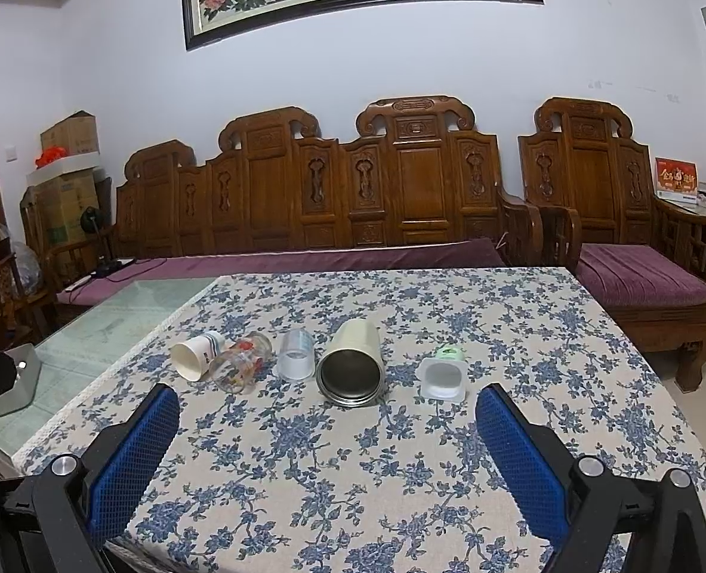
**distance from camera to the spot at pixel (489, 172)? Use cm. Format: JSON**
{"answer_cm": 145.3}

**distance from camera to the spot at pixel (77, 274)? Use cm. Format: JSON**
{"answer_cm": 159.0}

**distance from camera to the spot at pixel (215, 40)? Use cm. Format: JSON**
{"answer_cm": 149.9}

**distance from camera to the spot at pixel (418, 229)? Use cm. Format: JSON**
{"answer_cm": 155.1}

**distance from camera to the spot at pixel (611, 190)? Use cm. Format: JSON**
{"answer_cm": 132.0}

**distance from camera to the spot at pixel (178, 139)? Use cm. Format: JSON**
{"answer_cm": 173.9}

